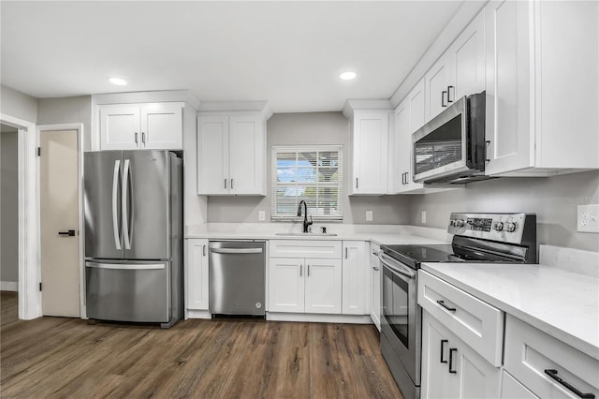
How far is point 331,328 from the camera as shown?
9.07 ft

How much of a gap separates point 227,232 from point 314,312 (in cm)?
144

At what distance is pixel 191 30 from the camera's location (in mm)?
1883

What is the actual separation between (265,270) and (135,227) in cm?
142

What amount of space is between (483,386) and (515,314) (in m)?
0.38

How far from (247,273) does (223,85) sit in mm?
1978

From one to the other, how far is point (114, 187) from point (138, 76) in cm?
114

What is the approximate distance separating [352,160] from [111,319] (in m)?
3.15

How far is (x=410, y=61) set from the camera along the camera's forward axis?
2.25 meters

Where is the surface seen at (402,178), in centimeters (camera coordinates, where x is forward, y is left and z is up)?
(277, -107, 22)

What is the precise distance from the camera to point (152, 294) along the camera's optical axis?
9.05 ft

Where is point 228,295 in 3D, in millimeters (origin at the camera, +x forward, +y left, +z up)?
(2906, 767, -1041)

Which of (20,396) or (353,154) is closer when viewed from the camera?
(20,396)

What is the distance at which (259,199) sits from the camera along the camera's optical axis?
352 cm

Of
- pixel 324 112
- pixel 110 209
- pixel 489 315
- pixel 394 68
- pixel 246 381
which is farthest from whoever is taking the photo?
pixel 324 112

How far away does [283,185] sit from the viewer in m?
3.53

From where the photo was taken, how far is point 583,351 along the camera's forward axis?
61cm

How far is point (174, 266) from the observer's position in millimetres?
2850

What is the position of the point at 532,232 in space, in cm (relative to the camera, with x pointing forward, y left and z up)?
(146, -127, -18)

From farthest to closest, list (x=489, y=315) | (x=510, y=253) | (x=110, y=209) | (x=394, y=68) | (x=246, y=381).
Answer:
(x=110, y=209)
(x=394, y=68)
(x=246, y=381)
(x=510, y=253)
(x=489, y=315)

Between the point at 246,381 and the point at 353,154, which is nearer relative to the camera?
the point at 246,381

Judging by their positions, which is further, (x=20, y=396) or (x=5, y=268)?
(x=5, y=268)

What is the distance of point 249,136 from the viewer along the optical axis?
3.21 meters
